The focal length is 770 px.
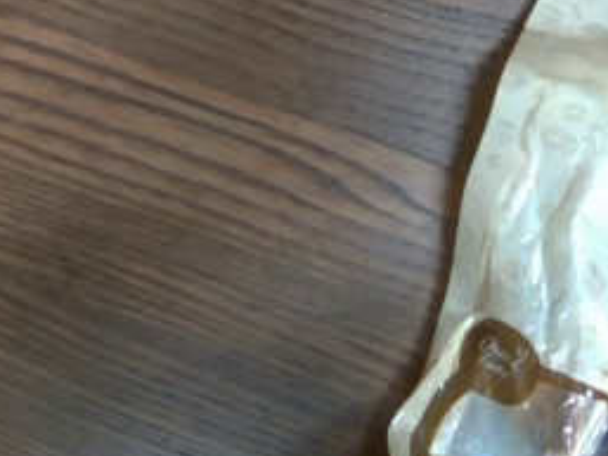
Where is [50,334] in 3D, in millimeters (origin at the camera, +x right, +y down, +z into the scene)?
(-77, 32, 228)

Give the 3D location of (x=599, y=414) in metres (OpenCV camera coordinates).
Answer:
(0.073, 0.046, 0.190)

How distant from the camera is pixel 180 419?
0.23 metres

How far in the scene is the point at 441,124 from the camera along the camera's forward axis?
0.22 m

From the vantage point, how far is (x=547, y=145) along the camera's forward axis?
0.20 m

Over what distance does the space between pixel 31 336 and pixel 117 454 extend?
0.04m

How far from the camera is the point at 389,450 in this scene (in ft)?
0.74

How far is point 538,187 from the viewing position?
0.643 ft

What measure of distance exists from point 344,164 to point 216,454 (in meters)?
0.10

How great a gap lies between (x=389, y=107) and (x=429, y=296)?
5.5 centimetres

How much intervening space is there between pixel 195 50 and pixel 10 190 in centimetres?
6.8

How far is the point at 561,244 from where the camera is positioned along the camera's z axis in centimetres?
19.1

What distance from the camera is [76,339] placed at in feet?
0.75

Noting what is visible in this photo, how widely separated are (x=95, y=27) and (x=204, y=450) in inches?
5.04

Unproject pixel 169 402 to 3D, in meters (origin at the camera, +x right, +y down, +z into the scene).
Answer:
(-0.041, 0.053, 0.228)

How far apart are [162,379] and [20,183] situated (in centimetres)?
7.2

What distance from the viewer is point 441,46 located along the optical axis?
216 mm

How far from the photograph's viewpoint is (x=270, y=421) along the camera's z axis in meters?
0.23
